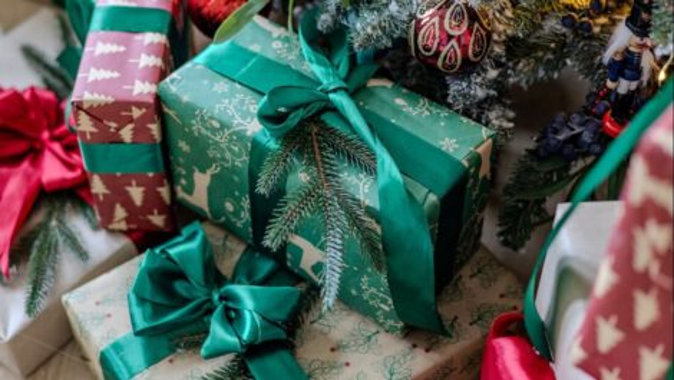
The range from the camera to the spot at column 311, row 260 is 114 cm.
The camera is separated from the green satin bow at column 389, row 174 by 105 cm.
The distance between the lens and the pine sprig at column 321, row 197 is 108 cm.
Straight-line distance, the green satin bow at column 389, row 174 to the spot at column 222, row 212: 20 cm.
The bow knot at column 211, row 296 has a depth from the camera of 114 cm.
